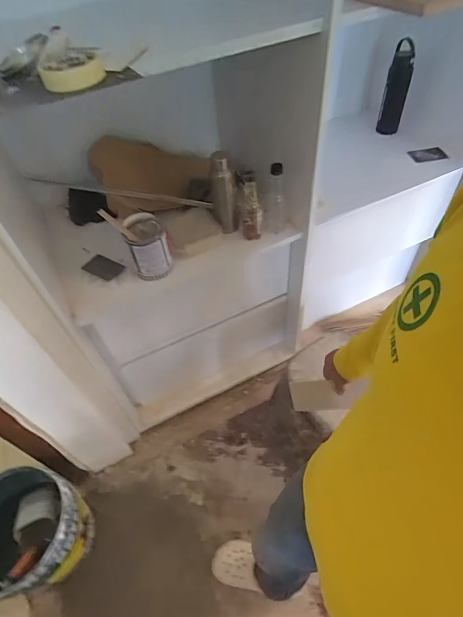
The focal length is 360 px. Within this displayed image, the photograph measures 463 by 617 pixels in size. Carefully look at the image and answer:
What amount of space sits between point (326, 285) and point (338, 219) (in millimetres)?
352

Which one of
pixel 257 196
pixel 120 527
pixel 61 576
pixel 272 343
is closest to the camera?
pixel 257 196

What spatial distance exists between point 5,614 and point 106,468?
0.477m

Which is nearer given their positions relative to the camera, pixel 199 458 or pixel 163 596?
pixel 163 596

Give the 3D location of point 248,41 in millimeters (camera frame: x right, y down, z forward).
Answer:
(28, -448, 609)

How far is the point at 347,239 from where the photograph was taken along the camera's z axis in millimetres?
1307

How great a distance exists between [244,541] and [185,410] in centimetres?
51.8

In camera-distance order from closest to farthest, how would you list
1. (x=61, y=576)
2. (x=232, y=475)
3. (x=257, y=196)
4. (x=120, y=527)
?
1. (x=257, y=196)
2. (x=61, y=576)
3. (x=120, y=527)
4. (x=232, y=475)

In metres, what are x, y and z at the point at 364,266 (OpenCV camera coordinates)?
(0.547, -0.170, 1.487)

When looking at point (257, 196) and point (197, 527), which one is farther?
point (197, 527)

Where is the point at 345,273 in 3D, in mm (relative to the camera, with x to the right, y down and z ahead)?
(458, -141, 1456)

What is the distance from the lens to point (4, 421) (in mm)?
939

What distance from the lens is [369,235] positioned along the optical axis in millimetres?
1355

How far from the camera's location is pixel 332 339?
3.585 ft

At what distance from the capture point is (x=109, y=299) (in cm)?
98.0

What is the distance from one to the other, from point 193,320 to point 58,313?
47.9 cm

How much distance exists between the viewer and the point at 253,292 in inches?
50.28

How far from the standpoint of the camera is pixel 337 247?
1311mm

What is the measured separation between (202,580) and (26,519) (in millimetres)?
575

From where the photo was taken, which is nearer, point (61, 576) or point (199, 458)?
point (61, 576)

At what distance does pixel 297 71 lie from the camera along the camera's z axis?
2.759 feet

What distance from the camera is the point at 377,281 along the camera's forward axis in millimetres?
1599

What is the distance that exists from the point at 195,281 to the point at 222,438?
679 millimetres
